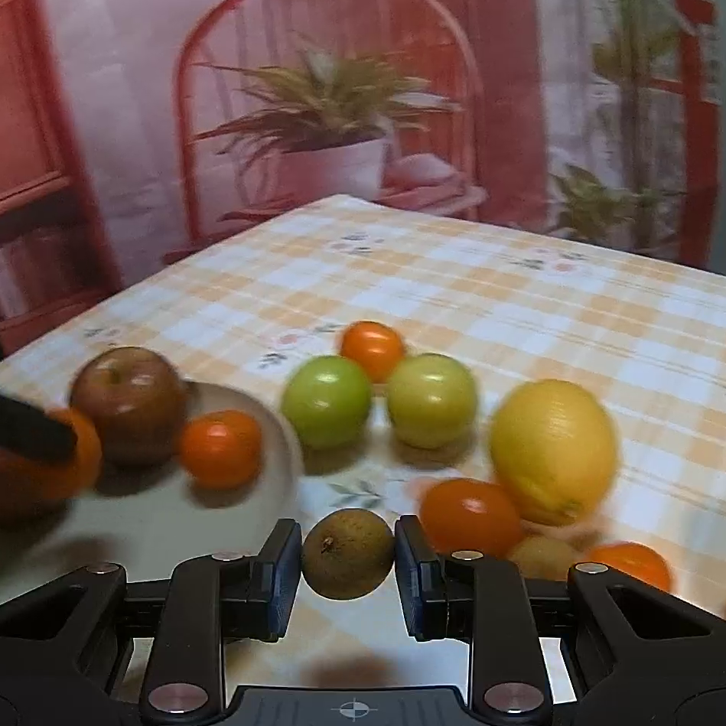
grip width for the orange at pixel (222,444) - 3.8 centimetres
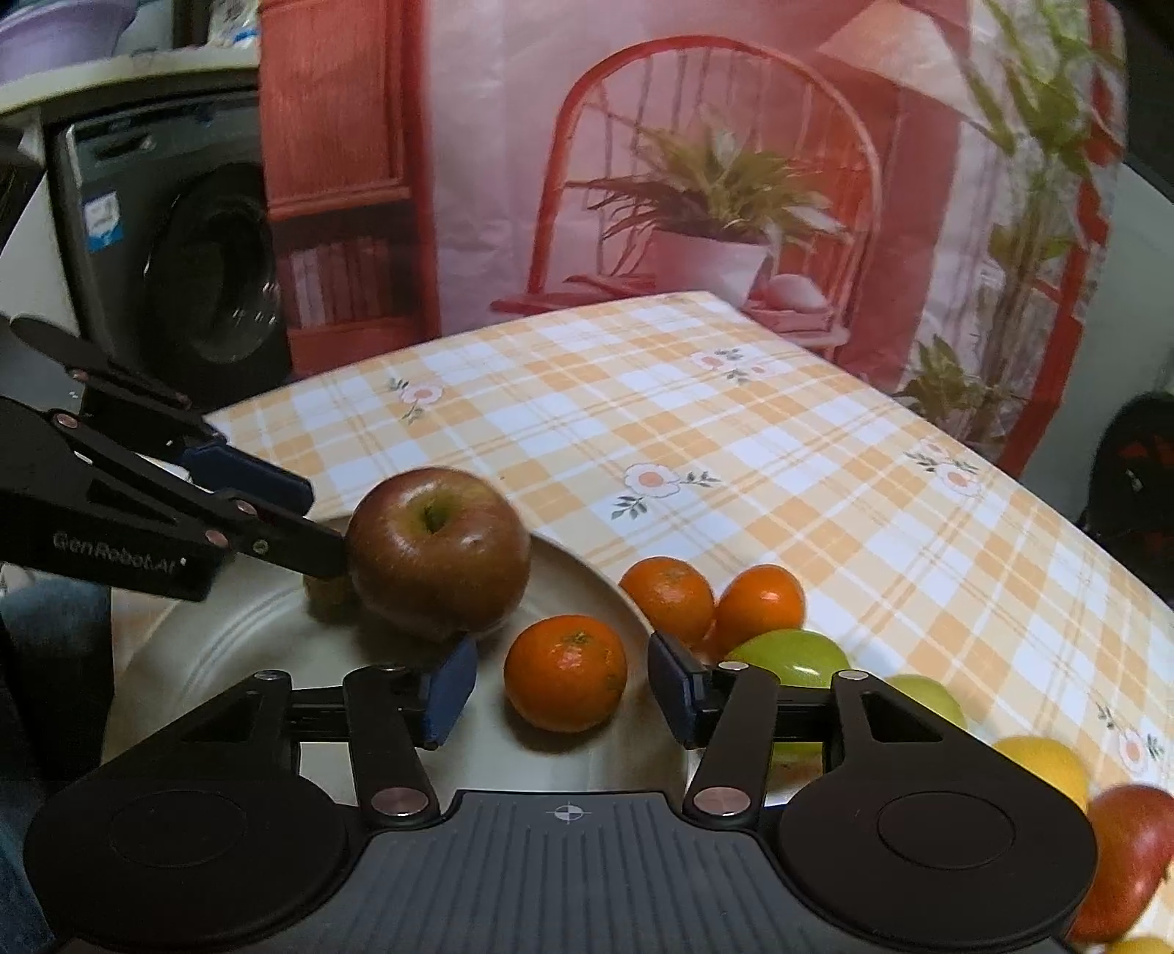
grip width for the dark apple at pixel (438,551) - 6.2 centimetres
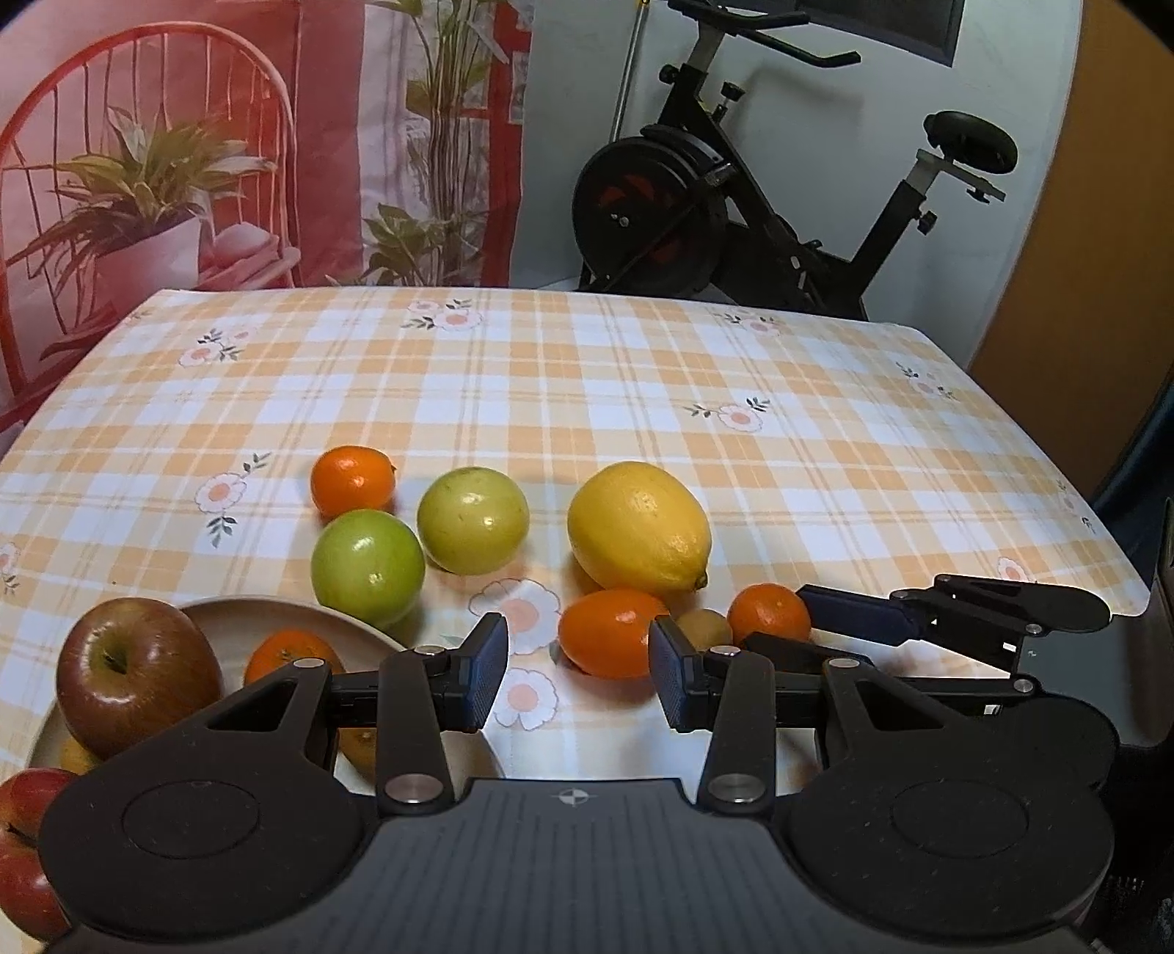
grip width for the oval lemon at pixel (637,531) - 5.8 centimetres
